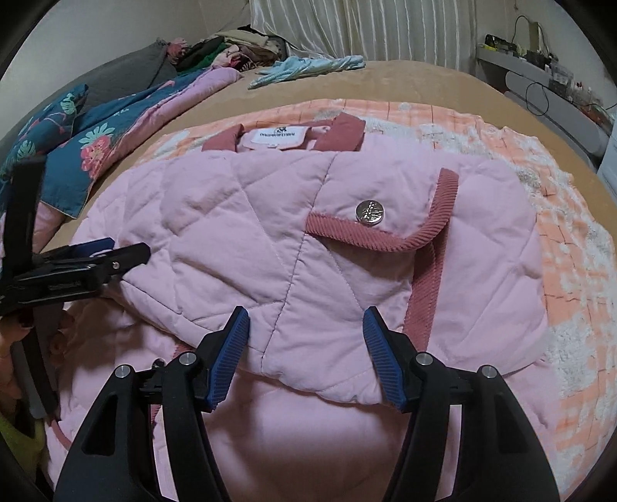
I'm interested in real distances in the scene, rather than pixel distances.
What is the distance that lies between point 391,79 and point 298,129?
59.9 centimetres

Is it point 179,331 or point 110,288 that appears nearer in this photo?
point 179,331

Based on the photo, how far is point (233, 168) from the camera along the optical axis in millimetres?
157

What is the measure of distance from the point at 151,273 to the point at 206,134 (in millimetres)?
435

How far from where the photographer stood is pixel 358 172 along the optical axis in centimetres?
13.1

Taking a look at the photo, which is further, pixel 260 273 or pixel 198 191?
pixel 198 191

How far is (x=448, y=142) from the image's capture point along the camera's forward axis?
0.275 meters

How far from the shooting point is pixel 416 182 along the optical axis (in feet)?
0.389

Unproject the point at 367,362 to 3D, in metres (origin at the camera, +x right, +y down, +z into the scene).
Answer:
(0.028, 0.051, 0.100)

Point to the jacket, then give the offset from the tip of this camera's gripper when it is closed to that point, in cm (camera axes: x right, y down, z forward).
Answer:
(239, 216), offset (-4.2, -5.9, 1.1)

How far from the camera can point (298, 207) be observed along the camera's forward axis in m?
0.130

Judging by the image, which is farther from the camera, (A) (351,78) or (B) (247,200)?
(A) (351,78)

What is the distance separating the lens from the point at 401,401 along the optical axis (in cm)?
5.8

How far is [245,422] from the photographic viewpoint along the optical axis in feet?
0.328

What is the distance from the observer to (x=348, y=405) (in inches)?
3.97

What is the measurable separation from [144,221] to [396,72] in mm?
1013

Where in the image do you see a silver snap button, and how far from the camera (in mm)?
[370, 211], 116 mm

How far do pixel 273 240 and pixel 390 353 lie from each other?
0.273ft

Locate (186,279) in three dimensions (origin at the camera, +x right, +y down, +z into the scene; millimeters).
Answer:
(-76, 17, 135)
